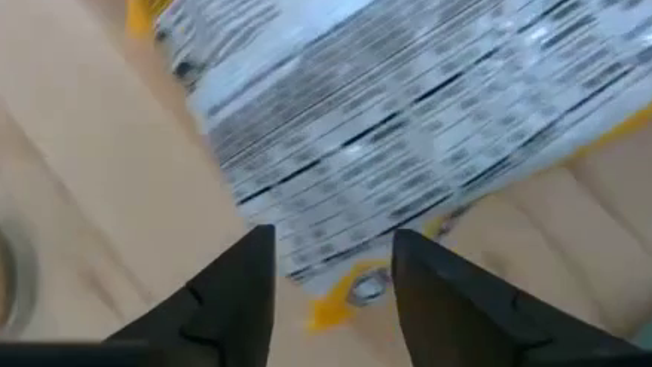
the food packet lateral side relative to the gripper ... right
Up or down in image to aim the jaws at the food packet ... up
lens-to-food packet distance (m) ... 0.10
